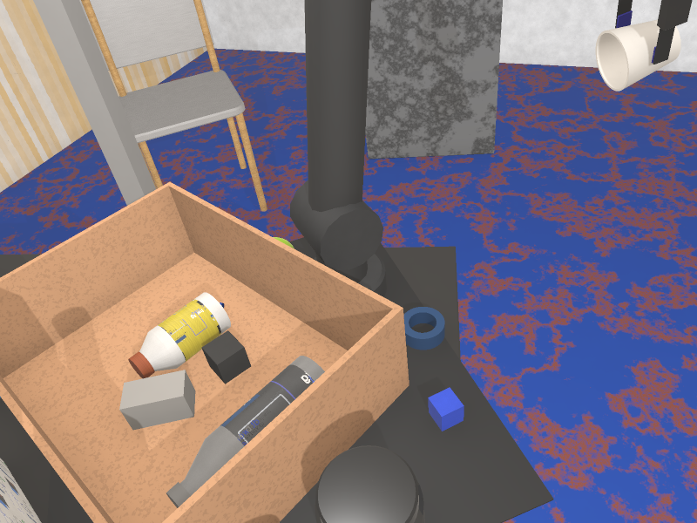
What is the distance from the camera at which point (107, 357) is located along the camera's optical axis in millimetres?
690

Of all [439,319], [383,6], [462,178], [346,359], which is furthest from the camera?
[462,178]

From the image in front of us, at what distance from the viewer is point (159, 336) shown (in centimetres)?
63.2

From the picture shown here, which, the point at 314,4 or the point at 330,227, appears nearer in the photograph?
the point at 314,4

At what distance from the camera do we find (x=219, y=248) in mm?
751

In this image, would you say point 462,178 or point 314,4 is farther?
point 462,178

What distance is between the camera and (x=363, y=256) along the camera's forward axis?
65.2 centimetres

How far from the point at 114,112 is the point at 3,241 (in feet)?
3.47

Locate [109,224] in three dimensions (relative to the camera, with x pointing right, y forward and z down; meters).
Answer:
(-0.301, 0.710, -0.047)

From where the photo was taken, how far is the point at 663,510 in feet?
4.11

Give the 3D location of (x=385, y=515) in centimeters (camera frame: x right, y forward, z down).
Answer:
(2.7, 40.5, 18.3)

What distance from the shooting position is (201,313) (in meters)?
0.66

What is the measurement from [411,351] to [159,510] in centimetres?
30.5

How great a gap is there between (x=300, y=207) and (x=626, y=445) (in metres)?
1.15

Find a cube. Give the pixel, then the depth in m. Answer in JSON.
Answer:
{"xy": [445, 409], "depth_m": 0.553}

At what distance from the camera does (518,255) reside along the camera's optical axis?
1.93 meters

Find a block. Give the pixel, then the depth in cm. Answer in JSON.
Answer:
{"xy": [226, 356], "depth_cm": 62.1}

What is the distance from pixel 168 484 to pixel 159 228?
0.35 meters

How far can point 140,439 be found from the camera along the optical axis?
0.59 m
